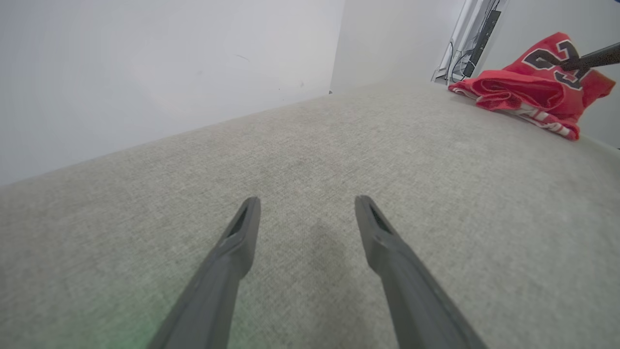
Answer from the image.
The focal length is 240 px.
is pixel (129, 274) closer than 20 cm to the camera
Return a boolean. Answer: True
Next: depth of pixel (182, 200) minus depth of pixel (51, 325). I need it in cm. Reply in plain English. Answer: by 5.7 cm
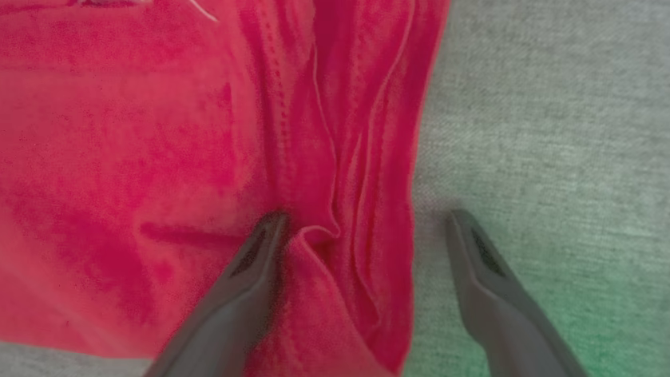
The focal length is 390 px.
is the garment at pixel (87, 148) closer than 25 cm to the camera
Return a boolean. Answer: True
